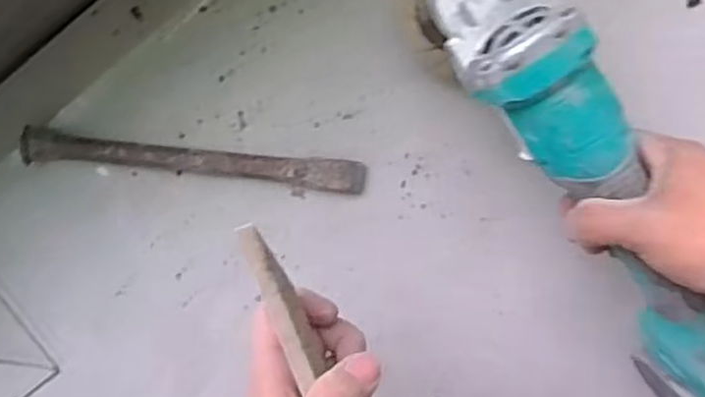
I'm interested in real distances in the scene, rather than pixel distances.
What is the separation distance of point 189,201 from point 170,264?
0.049m

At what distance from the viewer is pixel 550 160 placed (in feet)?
1.447

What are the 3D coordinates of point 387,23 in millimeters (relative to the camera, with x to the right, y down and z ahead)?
(24, -125, 514)

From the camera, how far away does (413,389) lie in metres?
0.555

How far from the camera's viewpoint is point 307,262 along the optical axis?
0.537 meters

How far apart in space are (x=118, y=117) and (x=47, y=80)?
5.9 centimetres

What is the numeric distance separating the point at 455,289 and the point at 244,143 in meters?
0.187

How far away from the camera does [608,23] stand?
54.2 centimetres

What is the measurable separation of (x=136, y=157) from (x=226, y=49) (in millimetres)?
102

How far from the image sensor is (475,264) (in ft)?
1.772

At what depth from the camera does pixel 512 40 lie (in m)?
0.414

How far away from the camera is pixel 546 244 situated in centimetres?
52.9

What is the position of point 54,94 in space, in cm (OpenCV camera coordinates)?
(-21.9, -7.6, 51.2)

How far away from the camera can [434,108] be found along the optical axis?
1.713 feet

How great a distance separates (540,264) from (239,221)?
217 millimetres

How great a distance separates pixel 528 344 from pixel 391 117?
0.624 ft

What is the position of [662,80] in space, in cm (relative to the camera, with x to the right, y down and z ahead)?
(22.3, -8.7, 54.8)

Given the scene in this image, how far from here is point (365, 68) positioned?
52.0cm
